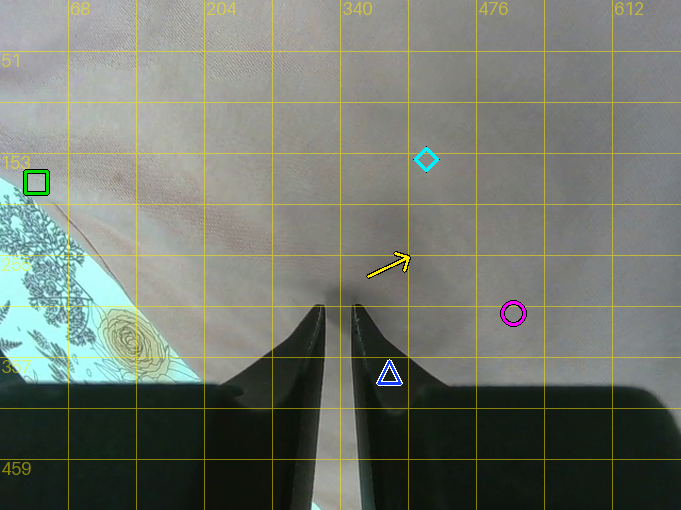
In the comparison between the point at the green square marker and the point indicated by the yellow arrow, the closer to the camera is the point indicated by the yellow arrow.
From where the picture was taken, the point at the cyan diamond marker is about 5 in away.
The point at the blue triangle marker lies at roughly 3 in from the camera.
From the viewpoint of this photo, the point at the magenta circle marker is 5 in away.
